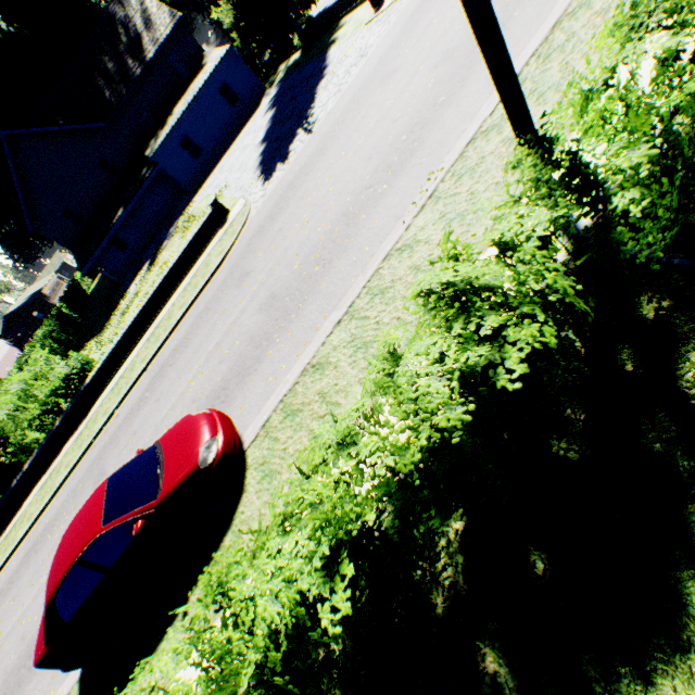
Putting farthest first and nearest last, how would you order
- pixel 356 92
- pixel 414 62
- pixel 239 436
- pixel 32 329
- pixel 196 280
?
pixel 32 329 → pixel 196 280 → pixel 356 92 → pixel 414 62 → pixel 239 436

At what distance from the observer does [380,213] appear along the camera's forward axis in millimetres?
7668

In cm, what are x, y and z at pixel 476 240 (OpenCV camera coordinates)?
(195, -162, 527)

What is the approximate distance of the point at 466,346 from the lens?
2.53 meters

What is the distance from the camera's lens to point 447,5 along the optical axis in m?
10.7

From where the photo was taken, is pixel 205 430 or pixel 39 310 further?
pixel 39 310

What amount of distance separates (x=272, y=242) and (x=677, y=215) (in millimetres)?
9911

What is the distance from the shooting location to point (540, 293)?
2.60 metres

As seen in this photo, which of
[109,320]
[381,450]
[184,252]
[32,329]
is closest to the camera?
[381,450]

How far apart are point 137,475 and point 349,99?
13.7 m

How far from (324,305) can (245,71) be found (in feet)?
95.6

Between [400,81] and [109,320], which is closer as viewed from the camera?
[400,81]

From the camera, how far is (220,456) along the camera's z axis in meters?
6.04

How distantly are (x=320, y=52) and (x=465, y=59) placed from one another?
16434 millimetres

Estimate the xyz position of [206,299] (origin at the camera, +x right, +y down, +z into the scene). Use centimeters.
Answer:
(-520, -179, 1285)

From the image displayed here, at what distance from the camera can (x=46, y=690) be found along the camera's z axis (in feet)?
24.7

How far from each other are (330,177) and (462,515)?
9875 millimetres

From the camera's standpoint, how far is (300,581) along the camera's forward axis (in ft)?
8.54

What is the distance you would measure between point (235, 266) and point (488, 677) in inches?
482

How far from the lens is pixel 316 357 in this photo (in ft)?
21.4

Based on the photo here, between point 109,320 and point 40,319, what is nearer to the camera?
point 109,320

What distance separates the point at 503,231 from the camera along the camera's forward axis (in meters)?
2.88

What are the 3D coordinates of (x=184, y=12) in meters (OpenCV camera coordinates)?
(-28.45, -58.33, 60.50)
